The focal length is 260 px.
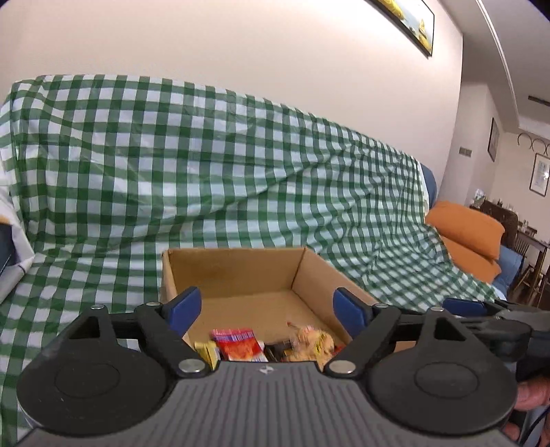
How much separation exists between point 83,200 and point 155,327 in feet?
1.77

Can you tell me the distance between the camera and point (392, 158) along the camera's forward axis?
1.06 metres

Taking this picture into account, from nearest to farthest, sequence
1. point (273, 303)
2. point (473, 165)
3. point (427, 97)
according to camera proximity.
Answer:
1. point (273, 303)
2. point (427, 97)
3. point (473, 165)

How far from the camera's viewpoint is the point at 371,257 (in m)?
0.85

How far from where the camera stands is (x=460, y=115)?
7.251 feet

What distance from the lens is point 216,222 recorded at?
0.66 m

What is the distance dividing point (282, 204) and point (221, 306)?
39.8 cm

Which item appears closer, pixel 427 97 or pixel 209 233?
pixel 209 233

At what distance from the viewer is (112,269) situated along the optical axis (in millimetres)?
469

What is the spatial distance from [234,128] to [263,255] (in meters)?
0.37

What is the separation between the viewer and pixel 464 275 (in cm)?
83.5

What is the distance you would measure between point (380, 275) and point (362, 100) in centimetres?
78.9

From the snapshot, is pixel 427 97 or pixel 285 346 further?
pixel 427 97

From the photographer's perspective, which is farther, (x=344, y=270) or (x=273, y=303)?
(x=344, y=270)

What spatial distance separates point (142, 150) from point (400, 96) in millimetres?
1320

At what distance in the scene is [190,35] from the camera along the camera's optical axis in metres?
0.60

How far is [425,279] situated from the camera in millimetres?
807

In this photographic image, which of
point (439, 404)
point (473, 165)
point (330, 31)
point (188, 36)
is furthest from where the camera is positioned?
point (473, 165)

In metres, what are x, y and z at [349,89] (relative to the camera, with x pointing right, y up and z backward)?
(0.356, 0.614, -0.962)

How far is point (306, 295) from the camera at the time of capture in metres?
0.50

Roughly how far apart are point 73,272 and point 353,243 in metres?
0.85

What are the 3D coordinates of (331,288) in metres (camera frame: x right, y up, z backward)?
(0.114, -0.108, -0.448)

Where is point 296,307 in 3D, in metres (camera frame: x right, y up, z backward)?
(0.054, -0.154, -0.488)
